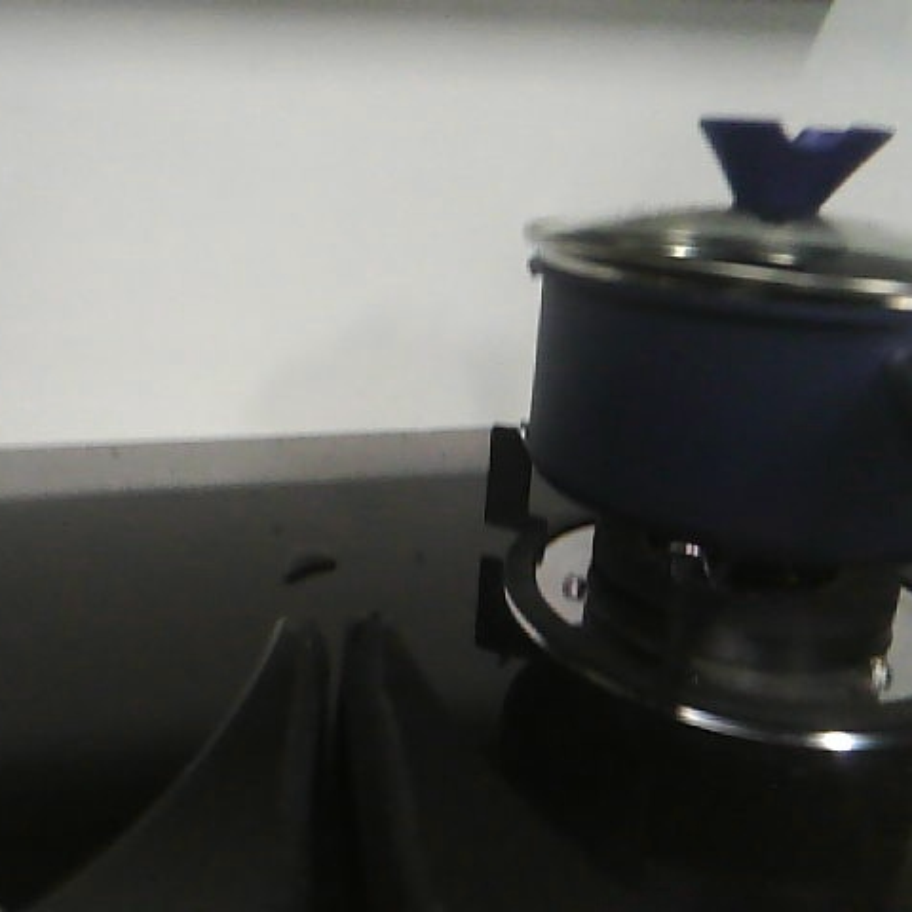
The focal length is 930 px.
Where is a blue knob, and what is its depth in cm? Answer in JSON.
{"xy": [787, 168], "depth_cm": 30.7}
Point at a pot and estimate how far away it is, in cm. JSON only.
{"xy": [715, 409], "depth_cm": 28.4}
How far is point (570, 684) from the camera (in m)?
0.33
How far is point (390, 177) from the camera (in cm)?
56.3
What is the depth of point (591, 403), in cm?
31.7
